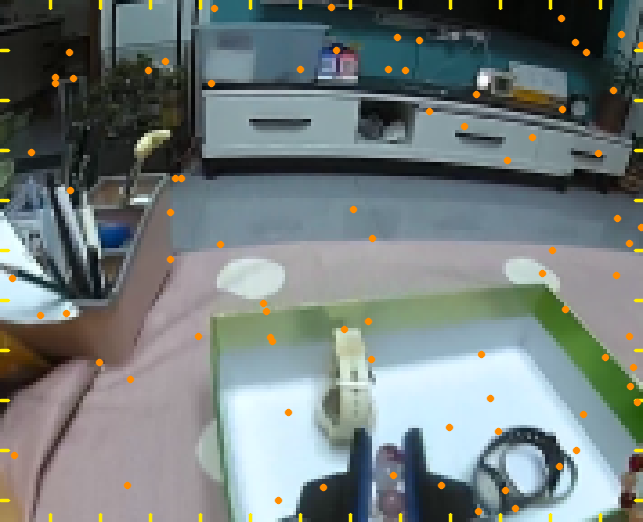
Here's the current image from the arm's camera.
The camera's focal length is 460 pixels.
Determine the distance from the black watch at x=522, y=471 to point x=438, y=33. 80.2 inches.
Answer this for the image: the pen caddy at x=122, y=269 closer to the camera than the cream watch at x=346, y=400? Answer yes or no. No.
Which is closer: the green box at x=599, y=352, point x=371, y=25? The green box at x=599, y=352.
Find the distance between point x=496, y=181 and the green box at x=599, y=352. 74.6 inches.
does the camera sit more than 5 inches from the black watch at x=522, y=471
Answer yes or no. Yes.
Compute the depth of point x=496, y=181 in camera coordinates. 79.9 inches.
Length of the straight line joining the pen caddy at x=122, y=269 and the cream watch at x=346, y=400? 8.3 inches.
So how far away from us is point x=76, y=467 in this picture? 10.5 inches.
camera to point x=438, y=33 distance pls 74.0 inches.
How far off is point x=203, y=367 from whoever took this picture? 14.2 inches.
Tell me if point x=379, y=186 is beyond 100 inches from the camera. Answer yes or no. No.
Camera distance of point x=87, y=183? 16.2 inches.
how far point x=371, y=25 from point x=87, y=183 70.7 inches.
